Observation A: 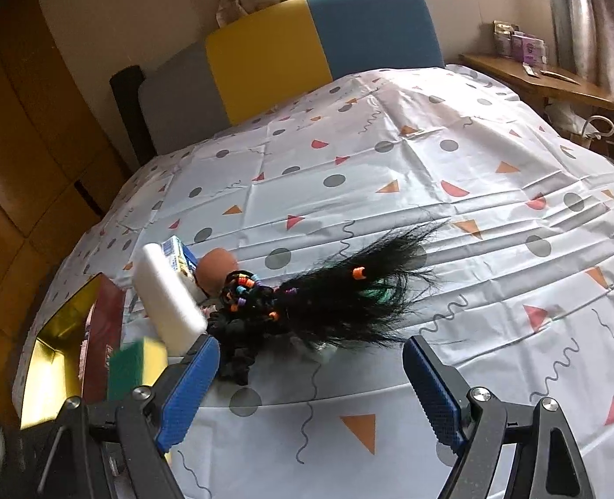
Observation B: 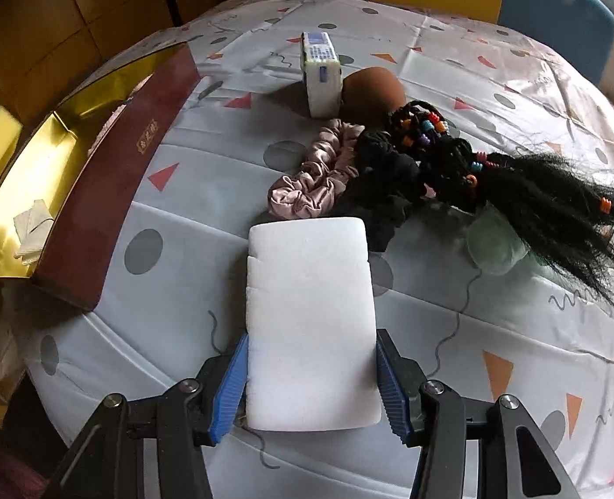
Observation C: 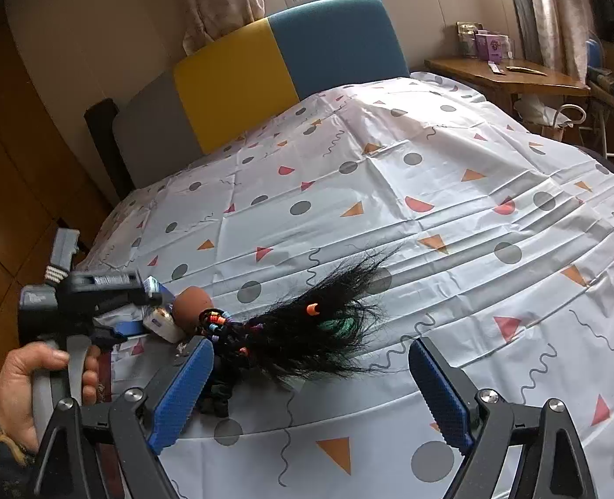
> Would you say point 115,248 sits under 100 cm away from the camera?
Yes.
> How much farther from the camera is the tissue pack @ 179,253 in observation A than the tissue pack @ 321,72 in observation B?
11.8 cm.
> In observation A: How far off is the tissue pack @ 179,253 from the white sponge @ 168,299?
7.1 cm.
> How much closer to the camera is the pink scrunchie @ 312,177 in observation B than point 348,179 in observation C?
22.7 cm.
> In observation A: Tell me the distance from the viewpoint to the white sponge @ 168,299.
21.7 cm.
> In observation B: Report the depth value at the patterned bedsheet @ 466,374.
11.1 cm.
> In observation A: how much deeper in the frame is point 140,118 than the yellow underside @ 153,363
75.5 cm.
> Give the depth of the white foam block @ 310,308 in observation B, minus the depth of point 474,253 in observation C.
-11.8 cm.
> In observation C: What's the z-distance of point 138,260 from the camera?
45.2 cm.
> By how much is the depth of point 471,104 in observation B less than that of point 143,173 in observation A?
56.1 cm.
